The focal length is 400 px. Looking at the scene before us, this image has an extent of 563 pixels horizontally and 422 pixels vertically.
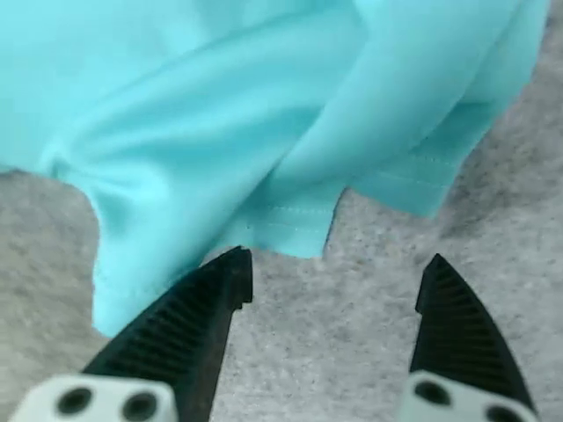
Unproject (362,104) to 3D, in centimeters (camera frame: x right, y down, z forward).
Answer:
(2.3, -2.7, 10.6)

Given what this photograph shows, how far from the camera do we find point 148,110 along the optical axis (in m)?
0.110

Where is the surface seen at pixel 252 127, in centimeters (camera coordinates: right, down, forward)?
(-0.7, -2.2, 11.3)

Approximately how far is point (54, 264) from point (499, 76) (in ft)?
0.497

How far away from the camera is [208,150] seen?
0.381ft

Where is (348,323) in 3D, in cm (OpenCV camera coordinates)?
(2.9, 4.6, 15.8)

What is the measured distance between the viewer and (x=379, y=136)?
0.111 metres

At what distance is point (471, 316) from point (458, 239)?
0.042 metres

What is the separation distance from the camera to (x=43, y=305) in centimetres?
15.5

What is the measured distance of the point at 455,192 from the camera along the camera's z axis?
123 millimetres

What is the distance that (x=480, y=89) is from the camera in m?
0.106

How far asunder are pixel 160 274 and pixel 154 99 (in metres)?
0.057

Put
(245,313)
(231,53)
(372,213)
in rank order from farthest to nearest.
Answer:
(245,313) > (372,213) > (231,53)

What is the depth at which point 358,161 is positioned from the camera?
0.116 meters

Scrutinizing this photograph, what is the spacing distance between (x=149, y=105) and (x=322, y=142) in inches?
1.91

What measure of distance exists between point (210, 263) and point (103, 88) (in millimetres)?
57

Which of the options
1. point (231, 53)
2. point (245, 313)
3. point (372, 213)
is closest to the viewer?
point (231, 53)

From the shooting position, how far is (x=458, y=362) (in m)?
0.084

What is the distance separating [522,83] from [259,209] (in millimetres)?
81

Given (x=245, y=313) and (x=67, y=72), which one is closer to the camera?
(x=67, y=72)

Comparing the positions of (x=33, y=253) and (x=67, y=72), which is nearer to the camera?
(x=67, y=72)

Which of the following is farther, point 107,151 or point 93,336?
point 93,336

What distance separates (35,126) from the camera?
0.113 metres
